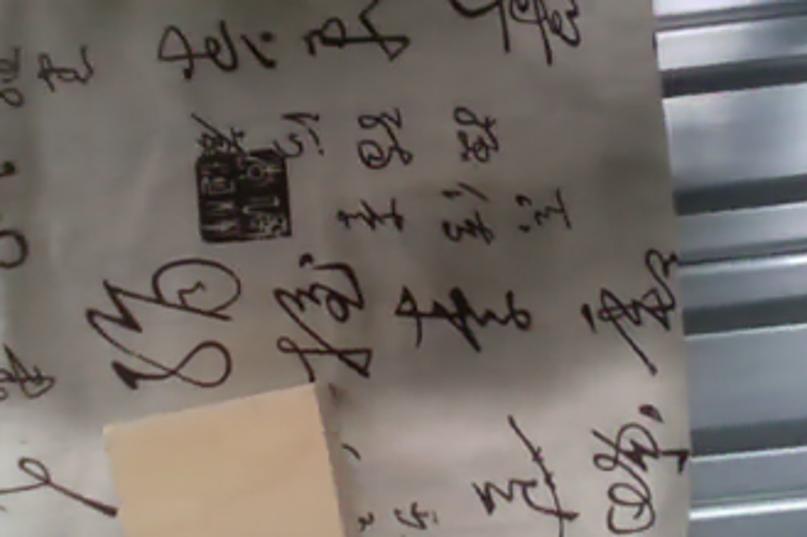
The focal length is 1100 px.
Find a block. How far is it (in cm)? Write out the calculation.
Pixel: (234, 518)
Endpoints: (124, 531), (336, 491)
Apparent size = sqrt((336 - 124)**2 + (531 - 491)**2) = 216 px
Actual size ~ 6.0 cm
Distance = focal length * actual size / apparent size = 1100 * 6.0 / 216 = 30.6 cm
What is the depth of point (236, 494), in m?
0.311
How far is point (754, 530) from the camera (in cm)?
36.3
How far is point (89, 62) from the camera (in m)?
0.373
